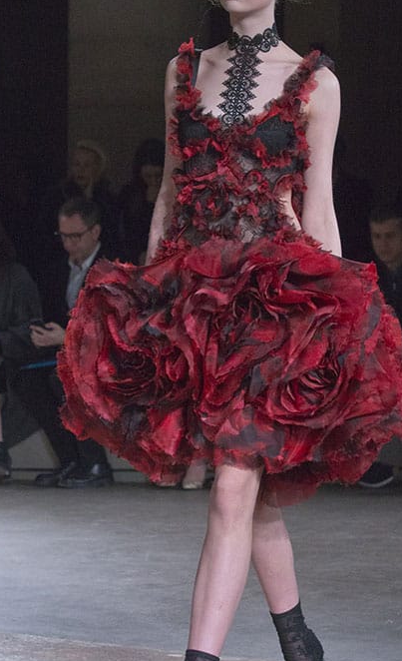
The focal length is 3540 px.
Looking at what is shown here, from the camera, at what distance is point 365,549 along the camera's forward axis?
44.9 feet

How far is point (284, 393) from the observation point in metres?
7.25

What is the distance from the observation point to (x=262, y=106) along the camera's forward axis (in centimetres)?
789

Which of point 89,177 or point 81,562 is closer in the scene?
point 81,562

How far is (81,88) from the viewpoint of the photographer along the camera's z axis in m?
26.4

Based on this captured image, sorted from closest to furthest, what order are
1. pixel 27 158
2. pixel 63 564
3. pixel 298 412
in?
pixel 298 412
pixel 63 564
pixel 27 158

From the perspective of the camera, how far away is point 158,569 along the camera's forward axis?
1281cm

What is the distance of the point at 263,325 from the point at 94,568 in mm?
5705

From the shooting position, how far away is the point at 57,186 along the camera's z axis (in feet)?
68.0

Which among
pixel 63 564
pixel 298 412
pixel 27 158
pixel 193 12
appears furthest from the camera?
pixel 27 158

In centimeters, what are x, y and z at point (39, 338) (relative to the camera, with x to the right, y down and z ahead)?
(-84, 4, 1846)

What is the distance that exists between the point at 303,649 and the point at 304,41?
19100 millimetres

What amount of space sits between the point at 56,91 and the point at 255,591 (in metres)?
26.4

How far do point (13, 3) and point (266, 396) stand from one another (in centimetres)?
3156

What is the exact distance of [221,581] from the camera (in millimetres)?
7279

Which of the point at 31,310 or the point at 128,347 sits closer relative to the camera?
the point at 128,347

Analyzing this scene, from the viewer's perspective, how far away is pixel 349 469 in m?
7.65

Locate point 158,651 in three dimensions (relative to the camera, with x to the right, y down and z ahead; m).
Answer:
(-0.11, 0.85, 9.39)

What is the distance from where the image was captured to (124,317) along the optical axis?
7.54 m

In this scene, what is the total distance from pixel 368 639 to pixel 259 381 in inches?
118

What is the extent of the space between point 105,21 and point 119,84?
0.48m

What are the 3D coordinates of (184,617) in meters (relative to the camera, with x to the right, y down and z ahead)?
(-0.05, 0.88, 10.87)
